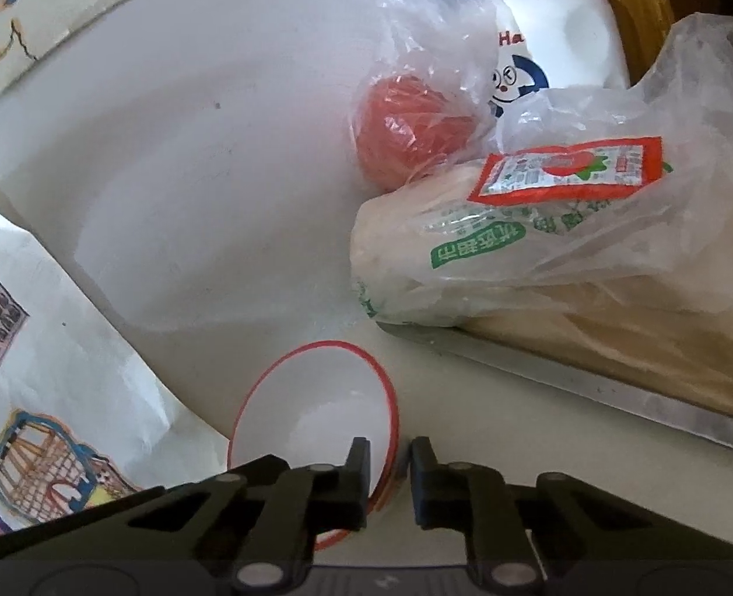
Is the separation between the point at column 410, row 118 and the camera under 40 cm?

yes

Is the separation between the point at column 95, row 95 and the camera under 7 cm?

no

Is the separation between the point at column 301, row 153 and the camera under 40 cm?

yes

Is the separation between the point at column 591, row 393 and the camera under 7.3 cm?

no

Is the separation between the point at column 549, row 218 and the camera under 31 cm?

yes

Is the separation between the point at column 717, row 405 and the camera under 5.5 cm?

no

